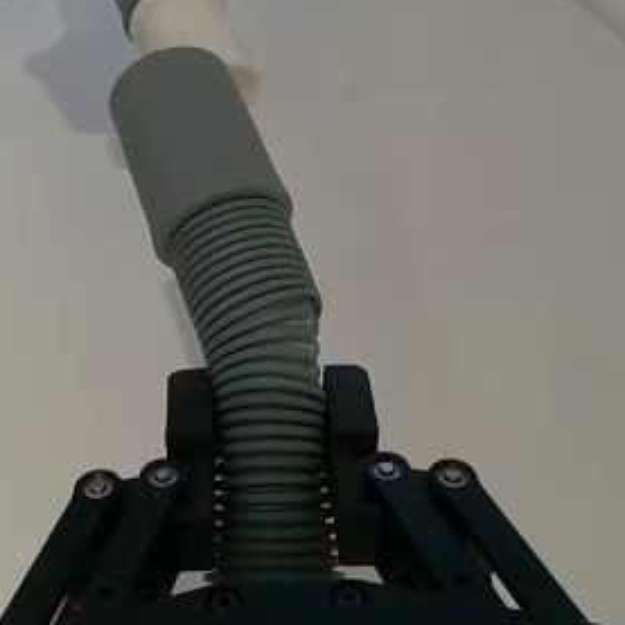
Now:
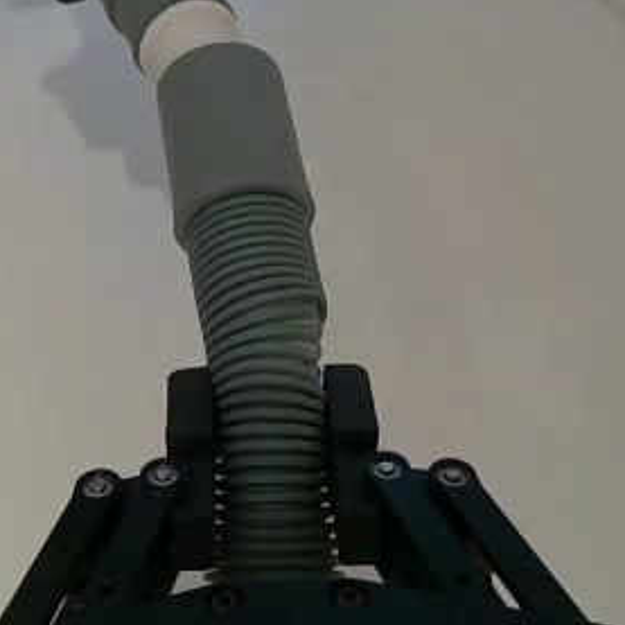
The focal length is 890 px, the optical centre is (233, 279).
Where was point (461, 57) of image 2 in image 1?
[438, 50]
